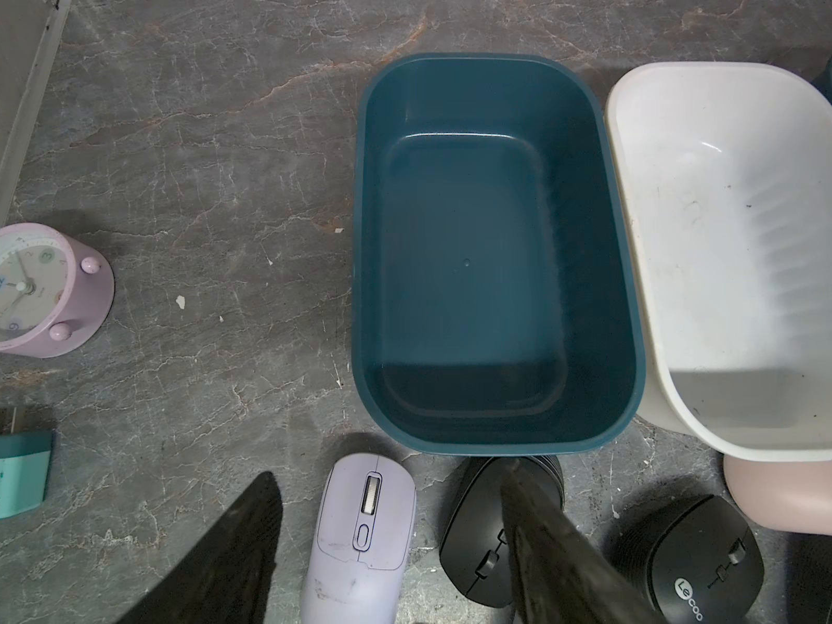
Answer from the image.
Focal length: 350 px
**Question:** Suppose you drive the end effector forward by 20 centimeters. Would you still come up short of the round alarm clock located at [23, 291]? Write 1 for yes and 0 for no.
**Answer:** 0

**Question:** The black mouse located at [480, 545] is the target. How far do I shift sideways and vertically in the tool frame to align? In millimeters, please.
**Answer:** right 52 millimeters, down 128 millimeters

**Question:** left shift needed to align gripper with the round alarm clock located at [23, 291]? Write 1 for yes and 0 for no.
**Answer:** 1

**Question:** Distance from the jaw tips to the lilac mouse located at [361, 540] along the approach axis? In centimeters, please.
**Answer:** approx. 5.7 centimeters

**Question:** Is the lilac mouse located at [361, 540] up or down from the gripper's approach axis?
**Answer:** down

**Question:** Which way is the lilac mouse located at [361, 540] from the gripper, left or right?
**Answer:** left

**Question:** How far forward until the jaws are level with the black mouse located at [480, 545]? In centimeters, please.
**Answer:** approx. 6.1 centimeters

